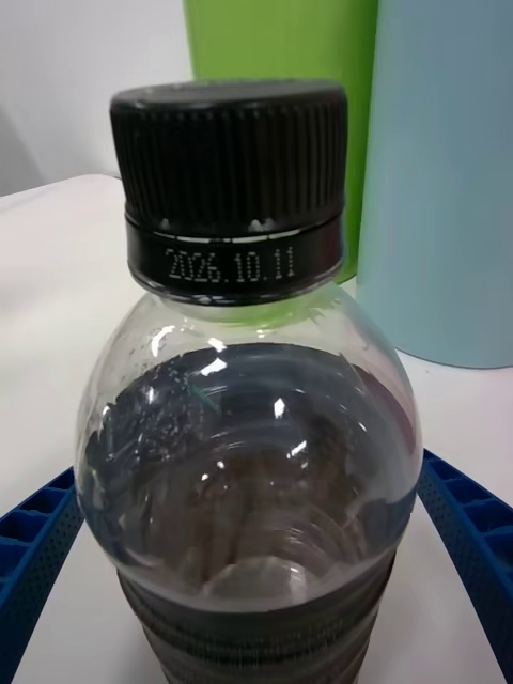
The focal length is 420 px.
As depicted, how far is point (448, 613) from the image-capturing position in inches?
6.41

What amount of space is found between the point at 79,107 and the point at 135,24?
8.35 inches

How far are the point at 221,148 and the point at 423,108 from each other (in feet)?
0.64

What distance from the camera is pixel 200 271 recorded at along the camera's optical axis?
80 millimetres

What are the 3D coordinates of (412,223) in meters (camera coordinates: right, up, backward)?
(0.095, 0.072, -0.249)

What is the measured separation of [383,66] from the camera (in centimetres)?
23.0

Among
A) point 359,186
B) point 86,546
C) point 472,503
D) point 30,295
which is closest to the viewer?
point 472,503

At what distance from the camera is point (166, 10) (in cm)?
48.0

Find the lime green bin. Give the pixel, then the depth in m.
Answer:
(280, 64), 0.266 m

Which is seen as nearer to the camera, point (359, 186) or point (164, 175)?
point (164, 175)

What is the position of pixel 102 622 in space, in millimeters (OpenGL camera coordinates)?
(-61, -112, -168)

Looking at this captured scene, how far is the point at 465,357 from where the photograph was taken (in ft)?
0.90

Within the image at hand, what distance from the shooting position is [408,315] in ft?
0.92

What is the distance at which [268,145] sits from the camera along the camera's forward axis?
6.7 centimetres

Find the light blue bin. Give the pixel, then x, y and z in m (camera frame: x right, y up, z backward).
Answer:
[437, 182], at (0.100, 0.088, -0.226)

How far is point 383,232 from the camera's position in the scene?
27.1 cm

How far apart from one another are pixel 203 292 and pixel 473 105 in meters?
0.19

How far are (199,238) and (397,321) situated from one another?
0.24 metres

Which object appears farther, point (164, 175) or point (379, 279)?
point (379, 279)

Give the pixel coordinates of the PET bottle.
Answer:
[247,426]
